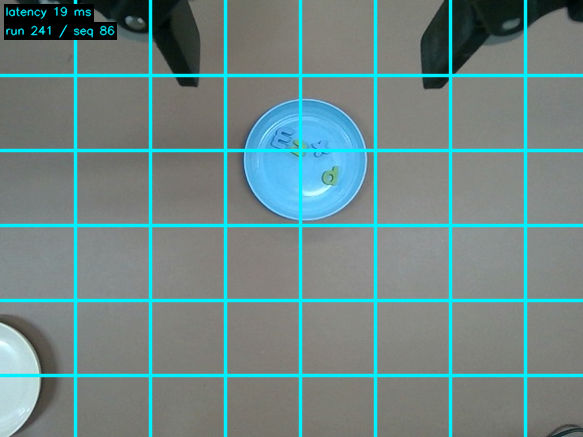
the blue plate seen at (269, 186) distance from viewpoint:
63.0 cm
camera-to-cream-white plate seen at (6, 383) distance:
61.8 cm
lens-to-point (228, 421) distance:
62.9 cm
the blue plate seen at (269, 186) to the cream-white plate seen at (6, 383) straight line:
53.6 cm
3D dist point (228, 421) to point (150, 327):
20.1 cm
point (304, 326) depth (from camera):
63.3 cm
